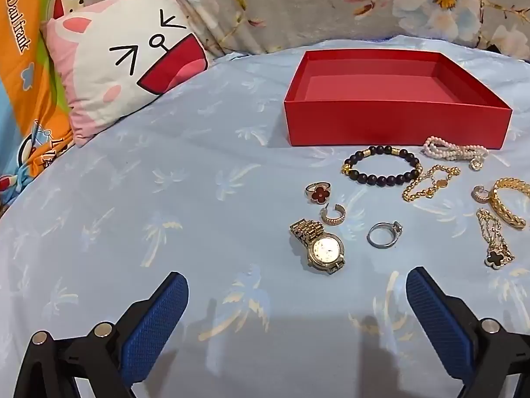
How wide is the gold watch where the fingers would close on it?
[A] 4.3 centimeters [B] 9.3 centimeters [C] 2.0 centimeters [D] 0.9 centimeters
[C] 2.0 centimeters
length the gold watch please
[A] 3.8 centimeters [B] 6.8 centimeters [C] 2.2 centimeters
[A] 3.8 centimeters
How far into the scene is the red box, counting from the camera?
[A] 34.7 centimeters [B] 23.0 centimeters
[B] 23.0 centimeters
